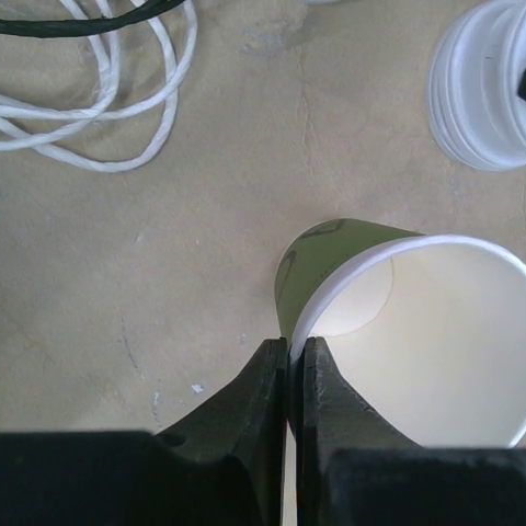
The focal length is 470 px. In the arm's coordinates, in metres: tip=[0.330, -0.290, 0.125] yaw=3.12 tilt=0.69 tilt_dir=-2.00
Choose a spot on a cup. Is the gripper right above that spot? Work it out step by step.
Cup: pixel (425, 306)
Where the gripper would land: (240, 273)
Error right in the picture ≈ 0.063 m
Error up in the picture ≈ -0.001 m
Picture right, in the arm's axes = (cos(yaw), sin(yaw)) = (cos(3.12), sin(3.12)) = (-1.000, 0.022)
Picture up, in the arm's axes = (-sin(yaw), cos(yaw)) = (-0.022, -1.000)
Move = error right · picture right + error up · picture up = 0.063 · (-1.000, 0.022) + (-0.001) · (-0.022, -1.000) = (-0.063, 0.002) m
Target = tip + move = (0.330, -0.290) + (-0.063, 0.002) = (0.267, -0.288) m
Length of the move = √((-0.063)² + 0.002²) = 0.063 m
Lined up (within 0.02 m)? 0.063 ≥ 0.02, so no
